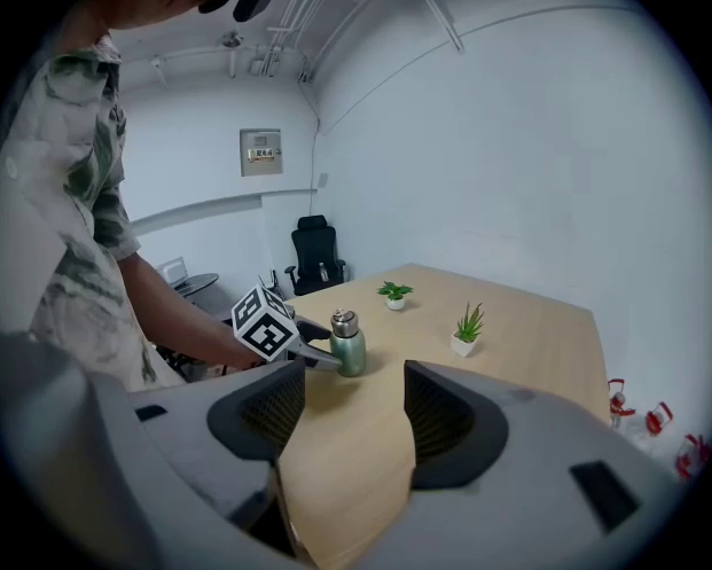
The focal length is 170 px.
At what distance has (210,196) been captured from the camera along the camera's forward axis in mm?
1402

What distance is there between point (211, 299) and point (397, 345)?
2.321 metres

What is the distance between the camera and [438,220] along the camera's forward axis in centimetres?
96.8

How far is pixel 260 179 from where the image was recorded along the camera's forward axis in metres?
1.640

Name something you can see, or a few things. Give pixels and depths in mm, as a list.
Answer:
- small wall plate (260, 151): 1534 mm

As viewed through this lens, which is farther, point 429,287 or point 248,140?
point 248,140

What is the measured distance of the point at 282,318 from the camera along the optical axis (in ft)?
0.771

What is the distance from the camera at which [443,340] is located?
0.443 m

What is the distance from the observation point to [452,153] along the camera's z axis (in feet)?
2.451

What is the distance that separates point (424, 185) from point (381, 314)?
2.930 feet

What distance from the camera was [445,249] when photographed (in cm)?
97.9

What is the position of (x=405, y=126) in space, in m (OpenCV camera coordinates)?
(0.341, -1.074, 0.905)

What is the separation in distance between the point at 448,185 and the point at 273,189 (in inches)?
72.34

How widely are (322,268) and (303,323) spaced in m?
1.586

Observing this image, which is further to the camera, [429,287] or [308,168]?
[308,168]

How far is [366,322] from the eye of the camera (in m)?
0.558

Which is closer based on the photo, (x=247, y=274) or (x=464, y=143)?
(x=464, y=143)

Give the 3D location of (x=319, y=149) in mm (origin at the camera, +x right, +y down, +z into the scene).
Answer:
(-454, -1691, 1805)
